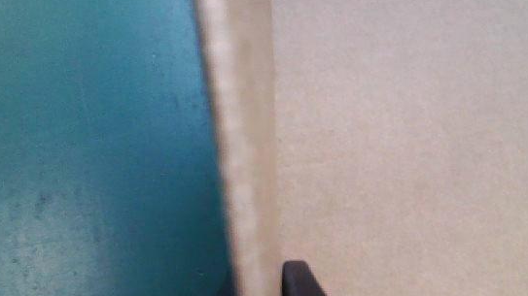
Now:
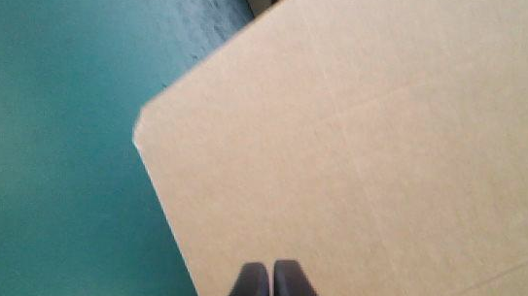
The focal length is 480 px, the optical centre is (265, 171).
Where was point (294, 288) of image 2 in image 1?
on the gripper
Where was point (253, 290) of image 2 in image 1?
on the gripper
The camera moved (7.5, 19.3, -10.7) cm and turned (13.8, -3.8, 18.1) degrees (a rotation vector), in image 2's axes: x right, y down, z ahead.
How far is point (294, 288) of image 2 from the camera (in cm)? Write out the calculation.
Same point in image 1: it moves with the camera, so can't triangulate
Estimated depth ≈ 9.9 cm
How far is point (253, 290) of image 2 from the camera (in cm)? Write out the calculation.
Same point in image 1: it moves with the camera, so can't triangulate
Estimated depth ≈ 9.9 cm
